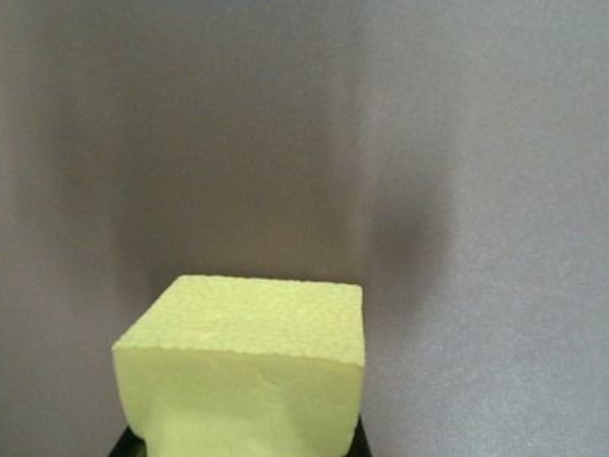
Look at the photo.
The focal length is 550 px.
Q1. Tell me the distance from the viewpoint to point (241, 253). (in millimetres)
A1. 182 mm

Q2. Let me know the depth of point (76, 24). (in millimetres)
A2. 176 mm

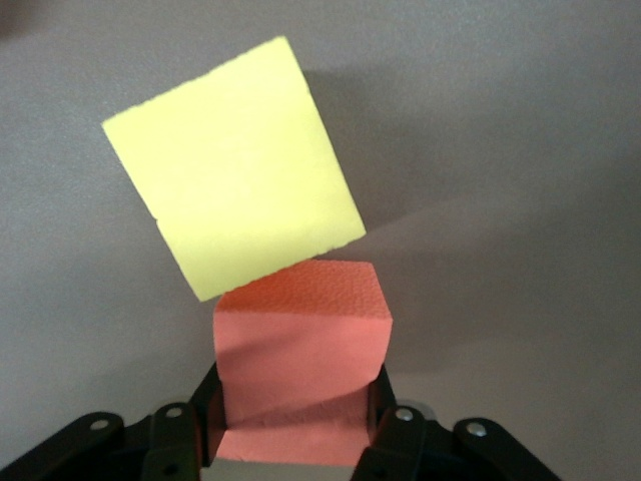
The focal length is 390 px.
Q3. Tell me the distance from the viewpoint to point (8, 195). (in millimetres)
A3. 175 mm

Q4. Let me know the depth of point (294, 127). (in millimetres)
A4. 110 mm

